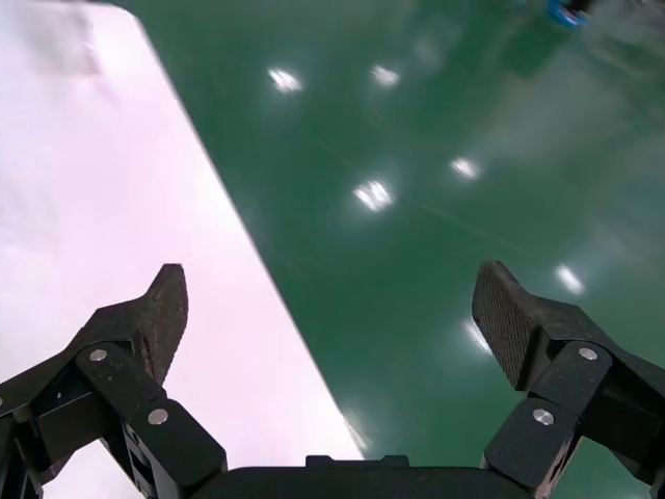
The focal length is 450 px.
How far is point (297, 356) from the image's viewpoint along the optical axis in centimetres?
60.4

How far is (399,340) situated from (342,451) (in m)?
0.206

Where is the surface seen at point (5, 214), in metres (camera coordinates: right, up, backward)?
(-0.411, 0.044, -0.540)

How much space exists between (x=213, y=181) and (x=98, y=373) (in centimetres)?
62.0

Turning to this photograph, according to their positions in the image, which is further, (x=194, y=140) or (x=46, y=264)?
(x=194, y=140)

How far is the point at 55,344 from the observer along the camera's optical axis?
0.495 meters

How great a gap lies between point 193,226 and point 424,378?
1.331 ft

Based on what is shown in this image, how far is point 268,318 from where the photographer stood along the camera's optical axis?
2.011ft

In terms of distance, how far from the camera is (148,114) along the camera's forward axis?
27.85 inches

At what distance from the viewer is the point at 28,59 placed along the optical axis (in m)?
0.686

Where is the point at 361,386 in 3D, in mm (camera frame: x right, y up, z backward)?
(39, -193, -642)

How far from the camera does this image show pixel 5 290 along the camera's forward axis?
50.4 centimetres

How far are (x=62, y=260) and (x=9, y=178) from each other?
14.1 cm

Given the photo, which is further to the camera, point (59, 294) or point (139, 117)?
point (139, 117)

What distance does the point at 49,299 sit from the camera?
51.7 centimetres

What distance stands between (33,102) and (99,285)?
1.053 feet

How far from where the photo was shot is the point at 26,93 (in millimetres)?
649

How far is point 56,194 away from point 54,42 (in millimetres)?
327

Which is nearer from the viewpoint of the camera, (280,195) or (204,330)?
(204,330)

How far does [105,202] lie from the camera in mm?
599

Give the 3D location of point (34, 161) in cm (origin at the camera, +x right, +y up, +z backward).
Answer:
(-40.7, 12.0, -59.1)
